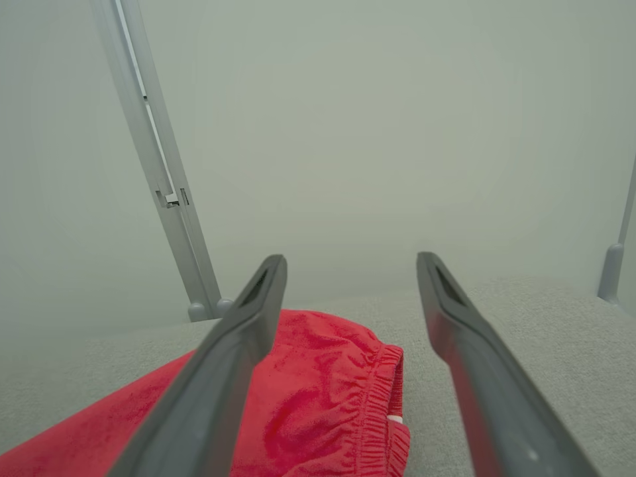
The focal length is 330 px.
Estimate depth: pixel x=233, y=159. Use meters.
0.659 meters
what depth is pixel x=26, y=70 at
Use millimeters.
604 millimeters
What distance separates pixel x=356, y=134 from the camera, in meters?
0.638 meters
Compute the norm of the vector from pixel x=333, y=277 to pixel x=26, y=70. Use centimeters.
70.7 centimeters
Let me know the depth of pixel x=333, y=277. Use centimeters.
74.4 centimeters
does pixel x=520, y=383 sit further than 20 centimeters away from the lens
no
